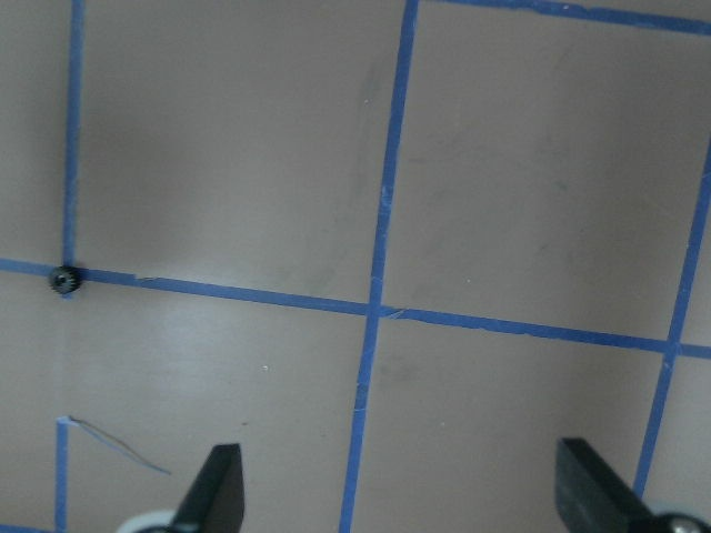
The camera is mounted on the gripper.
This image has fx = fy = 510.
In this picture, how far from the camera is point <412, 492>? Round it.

about 43 cm

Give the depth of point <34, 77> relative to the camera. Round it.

about 38 cm

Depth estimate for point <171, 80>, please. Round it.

about 38 cm

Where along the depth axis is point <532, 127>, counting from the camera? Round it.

about 38 cm

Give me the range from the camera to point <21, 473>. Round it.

about 44 cm

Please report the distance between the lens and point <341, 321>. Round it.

about 41 cm

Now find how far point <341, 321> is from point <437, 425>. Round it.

about 12 cm

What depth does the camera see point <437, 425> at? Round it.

about 42 cm

